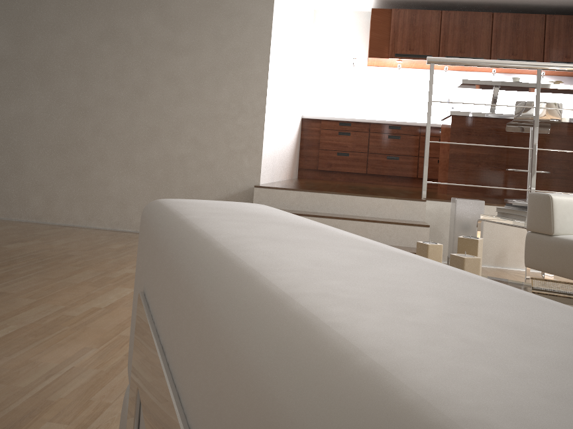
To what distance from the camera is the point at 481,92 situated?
762cm

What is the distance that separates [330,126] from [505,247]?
344 cm

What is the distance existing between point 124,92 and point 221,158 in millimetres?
947

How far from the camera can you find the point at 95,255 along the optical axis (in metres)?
3.47

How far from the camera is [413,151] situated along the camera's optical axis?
282 inches

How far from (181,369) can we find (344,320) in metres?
0.15

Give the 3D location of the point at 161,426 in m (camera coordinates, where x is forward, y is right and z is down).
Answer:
(0.35, -0.07, 0.12)

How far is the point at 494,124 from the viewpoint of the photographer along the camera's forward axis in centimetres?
541

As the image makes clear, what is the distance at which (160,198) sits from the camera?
4.51 meters

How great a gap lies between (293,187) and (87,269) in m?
1.81

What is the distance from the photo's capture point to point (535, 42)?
6895 millimetres

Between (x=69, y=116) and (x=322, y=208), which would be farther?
(x=69, y=116)

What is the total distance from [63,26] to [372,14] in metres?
4.03

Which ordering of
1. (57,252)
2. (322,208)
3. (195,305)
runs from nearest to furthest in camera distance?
(195,305) → (57,252) → (322,208)

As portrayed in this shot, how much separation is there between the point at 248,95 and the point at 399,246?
161 centimetres

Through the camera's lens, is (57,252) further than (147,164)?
No

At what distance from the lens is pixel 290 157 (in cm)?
636

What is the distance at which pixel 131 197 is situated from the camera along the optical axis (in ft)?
14.9

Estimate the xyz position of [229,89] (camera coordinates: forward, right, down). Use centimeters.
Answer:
(439, -44, -96)

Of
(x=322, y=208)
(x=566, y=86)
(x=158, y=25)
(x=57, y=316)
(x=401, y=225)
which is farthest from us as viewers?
(x=566, y=86)

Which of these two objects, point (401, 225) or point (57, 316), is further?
point (401, 225)

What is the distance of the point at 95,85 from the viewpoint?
4.50 m

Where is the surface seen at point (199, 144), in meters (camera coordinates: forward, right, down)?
(4.44, -0.67, -0.54)
